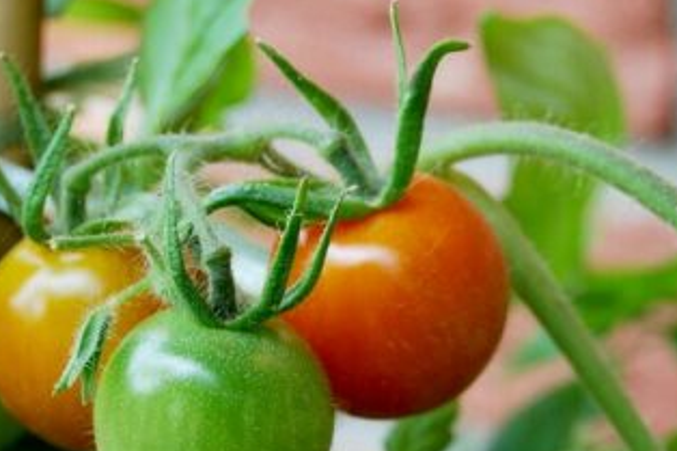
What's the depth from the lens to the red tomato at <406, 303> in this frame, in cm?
about 34.1cm

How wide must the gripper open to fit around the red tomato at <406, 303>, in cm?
about 3.1cm

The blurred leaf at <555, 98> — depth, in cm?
about 46.3cm

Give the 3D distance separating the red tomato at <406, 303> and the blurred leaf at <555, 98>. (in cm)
about 12.9cm

